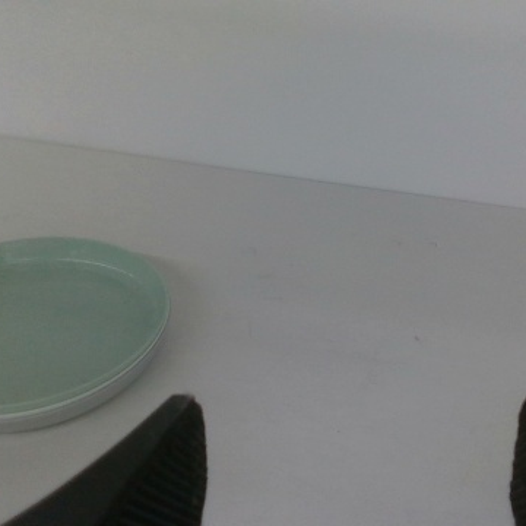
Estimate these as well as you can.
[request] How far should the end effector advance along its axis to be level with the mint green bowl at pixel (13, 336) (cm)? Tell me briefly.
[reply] Still 31.5 centimeters.
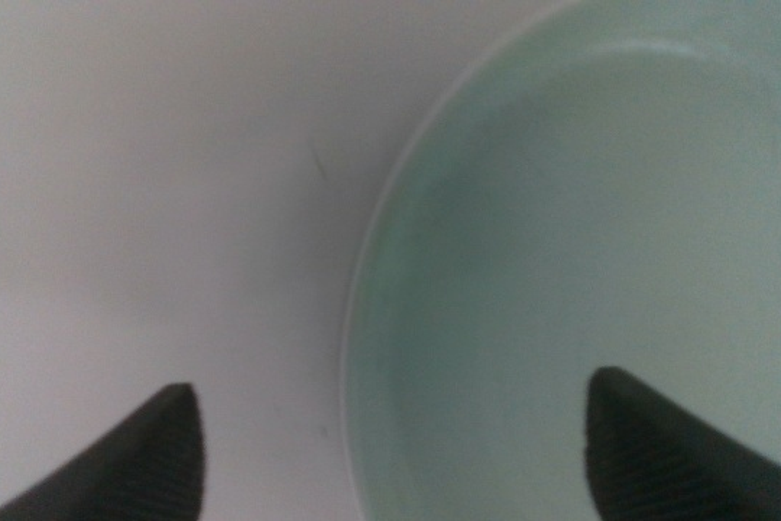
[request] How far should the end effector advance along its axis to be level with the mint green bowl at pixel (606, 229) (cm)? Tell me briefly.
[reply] Still 6.7 centimeters.
